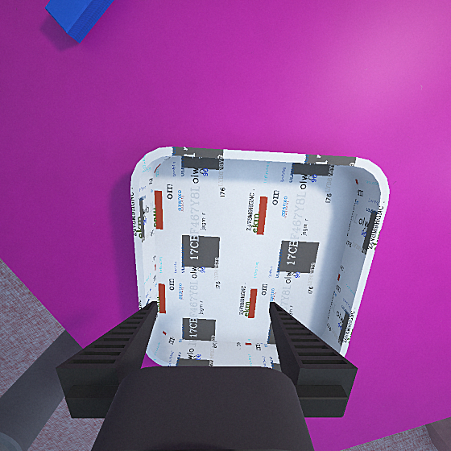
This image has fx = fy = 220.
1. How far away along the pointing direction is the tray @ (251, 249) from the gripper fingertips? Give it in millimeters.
98
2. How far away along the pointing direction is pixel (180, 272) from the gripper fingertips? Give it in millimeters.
99
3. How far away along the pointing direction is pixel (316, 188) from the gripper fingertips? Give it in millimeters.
99
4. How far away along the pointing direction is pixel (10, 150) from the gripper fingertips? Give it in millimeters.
111
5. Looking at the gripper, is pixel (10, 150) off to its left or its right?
left
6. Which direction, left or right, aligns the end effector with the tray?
right
